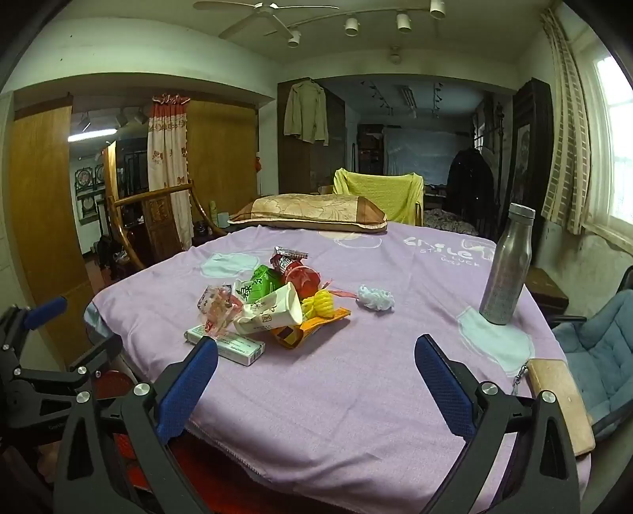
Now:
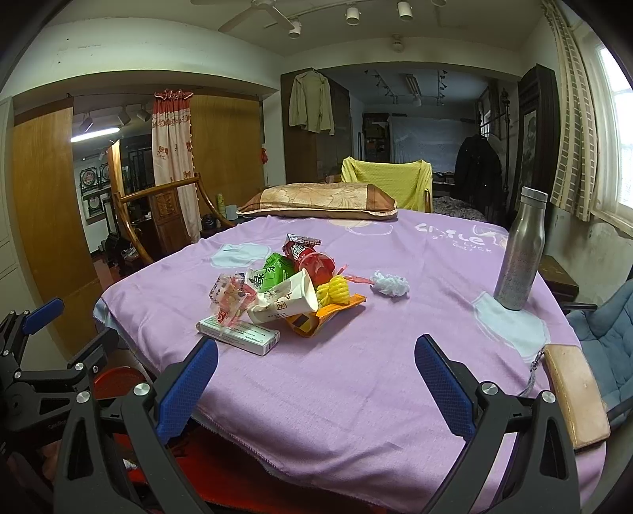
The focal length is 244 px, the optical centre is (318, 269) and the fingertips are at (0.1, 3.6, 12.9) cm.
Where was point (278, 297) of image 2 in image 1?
[263, 310]
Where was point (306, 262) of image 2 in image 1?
[292, 276]
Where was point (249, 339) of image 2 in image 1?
[235, 349]
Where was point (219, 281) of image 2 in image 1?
[207, 292]
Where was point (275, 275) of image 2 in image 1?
[262, 287]
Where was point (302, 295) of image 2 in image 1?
[287, 309]
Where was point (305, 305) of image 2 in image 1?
[289, 318]
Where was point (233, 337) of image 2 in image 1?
[220, 346]
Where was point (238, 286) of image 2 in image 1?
[225, 297]
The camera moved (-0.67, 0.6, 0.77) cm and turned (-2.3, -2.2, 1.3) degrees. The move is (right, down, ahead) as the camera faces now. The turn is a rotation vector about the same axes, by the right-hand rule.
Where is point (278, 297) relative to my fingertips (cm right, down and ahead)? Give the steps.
In image 1: (263, 310)
Lens distortion: small
Without the rotation = (263, 310) rotated by (2.3, 2.2, -1.3) degrees = (274, 301)
Disparity in x = 274 − 278 = -4 px, too small to triangulate
Estimated depth ≈ 30.8 cm
Right of the camera ≈ -5.2 cm
Down from the camera ≈ 3.6 cm
Offset = (right, down, depth) − fingertips = (-5.2, 3.6, 30.8) − (0.1, 3.6, 12.9) = (-5.3, 0.0, 17.9) cm
If I closed now, would that point be between the fingertips? no
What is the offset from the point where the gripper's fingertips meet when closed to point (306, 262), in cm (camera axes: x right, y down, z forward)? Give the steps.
In image 1: (292, 276)
Lens distortion: small
Without the rotation = (292, 276) rotated by (2.3, 2.2, -1.3) degrees = (302, 267)
Disparity in y = 267 − 262 = 5 px, too small to triangulate
Estimated depth ≈ 37.4 cm
Right of the camera = (x − centre x) × depth ÷ focal length = (306 − 318) × 37.4 ÷ 244 = -1.8 cm
Down from the camera = (y − centre y) × depth ÷ focal length = (262 − 269) × 37.4 ÷ 244 = -1.1 cm
Offset = (right, down, depth) − fingertips = (-1.8, -1.1, 37.4) − (0.1, 3.6, 12.9) = (-1.9, -4.7, 24.5) cm
If I closed now, would that point be between the fingertips? no
